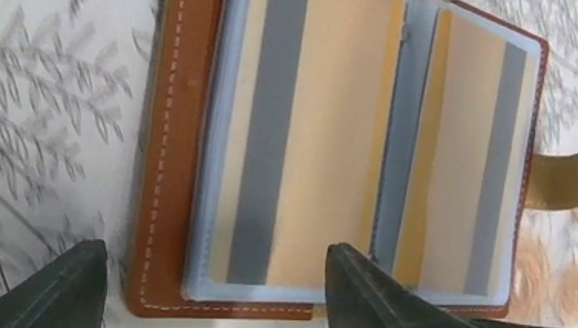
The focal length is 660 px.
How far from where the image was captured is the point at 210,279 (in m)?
0.157

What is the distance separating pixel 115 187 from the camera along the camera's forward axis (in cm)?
15.0

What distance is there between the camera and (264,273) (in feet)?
0.547

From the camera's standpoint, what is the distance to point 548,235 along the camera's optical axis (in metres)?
0.275

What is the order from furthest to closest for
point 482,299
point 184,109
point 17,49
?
point 482,299 > point 184,109 > point 17,49

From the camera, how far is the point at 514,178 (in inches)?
9.30

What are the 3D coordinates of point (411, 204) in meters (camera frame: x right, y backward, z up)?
(0.036, -0.202, -0.012)

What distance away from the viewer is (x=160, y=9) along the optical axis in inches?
6.15

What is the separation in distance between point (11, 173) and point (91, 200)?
0.019 meters

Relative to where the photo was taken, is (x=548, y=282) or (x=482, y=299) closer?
(x=482, y=299)

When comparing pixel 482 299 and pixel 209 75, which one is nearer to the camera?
pixel 209 75

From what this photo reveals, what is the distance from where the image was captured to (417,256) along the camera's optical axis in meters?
0.205

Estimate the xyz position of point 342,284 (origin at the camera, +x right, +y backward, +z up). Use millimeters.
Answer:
(10, -135, -24)

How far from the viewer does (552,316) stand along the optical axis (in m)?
0.281

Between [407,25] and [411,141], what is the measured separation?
0.116 feet

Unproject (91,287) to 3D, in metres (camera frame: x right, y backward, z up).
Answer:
(-0.041, -0.133, -0.026)

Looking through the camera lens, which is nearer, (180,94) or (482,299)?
(180,94)

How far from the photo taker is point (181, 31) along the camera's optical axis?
0.154 meters

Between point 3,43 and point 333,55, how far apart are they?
8.4cm

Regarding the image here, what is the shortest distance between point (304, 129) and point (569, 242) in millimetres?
165

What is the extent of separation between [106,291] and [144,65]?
0.177 ft

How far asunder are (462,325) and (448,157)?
0.385 ft

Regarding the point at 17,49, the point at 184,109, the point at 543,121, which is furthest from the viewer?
the point at 543,121
